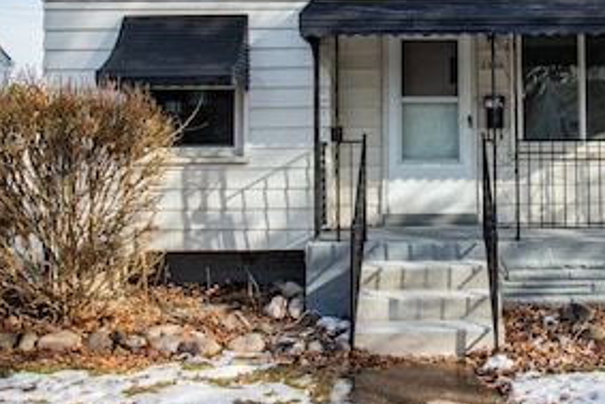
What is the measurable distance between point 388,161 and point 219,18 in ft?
7.89

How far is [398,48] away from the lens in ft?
24.6

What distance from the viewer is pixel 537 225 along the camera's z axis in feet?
24.1

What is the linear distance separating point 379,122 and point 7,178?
3640mm

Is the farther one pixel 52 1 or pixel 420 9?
pixel 52 1

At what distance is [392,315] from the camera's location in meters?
5.86

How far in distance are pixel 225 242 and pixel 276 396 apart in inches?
119

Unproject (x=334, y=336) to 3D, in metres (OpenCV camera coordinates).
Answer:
(0.30, 1.14, 6.13)

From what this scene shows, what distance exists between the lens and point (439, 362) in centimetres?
546

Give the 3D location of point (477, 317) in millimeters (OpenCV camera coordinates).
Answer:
(1460, 955, 5706)

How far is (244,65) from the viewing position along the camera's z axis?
734cm

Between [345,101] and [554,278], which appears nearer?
[554,278]

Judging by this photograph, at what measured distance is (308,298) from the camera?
22.1 feet

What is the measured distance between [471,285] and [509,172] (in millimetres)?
1944

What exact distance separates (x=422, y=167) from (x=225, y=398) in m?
3.67

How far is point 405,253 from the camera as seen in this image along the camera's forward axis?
6.42 metres

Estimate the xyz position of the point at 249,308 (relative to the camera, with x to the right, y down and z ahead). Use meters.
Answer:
(-0.48, 1.02, 7.07)

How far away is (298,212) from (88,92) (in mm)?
2505

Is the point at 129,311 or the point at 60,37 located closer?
the point at 129,311

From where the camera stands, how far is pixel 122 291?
21.6 feet

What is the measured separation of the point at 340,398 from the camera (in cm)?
477
